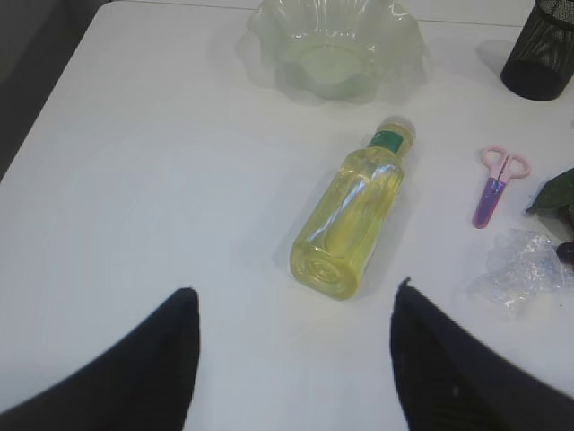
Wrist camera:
### Determine whether pixel (179, 102) is positioned at a distance of less than 90 centimeters from the camera. Reply YES or NO.
YES.

### Quick one: depth of pixel (545, 404)? Tell me briefly.
6.7 centimeters or so.

### What's the camera's distance to pixel (210, 398)? Answer in a sentence.
The depth is 32.8 centimeters.

